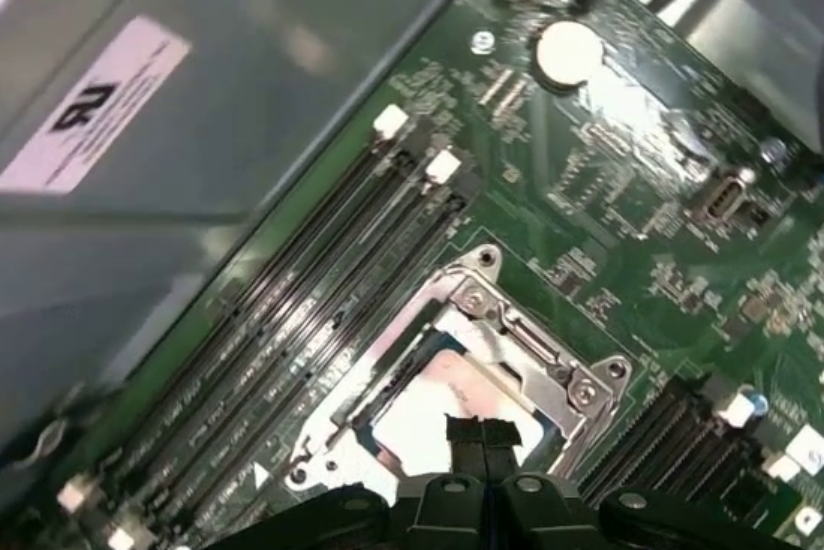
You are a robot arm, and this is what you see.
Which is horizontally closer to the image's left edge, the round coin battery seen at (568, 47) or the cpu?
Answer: the cpu
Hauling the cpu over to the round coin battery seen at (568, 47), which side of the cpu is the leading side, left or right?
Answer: right
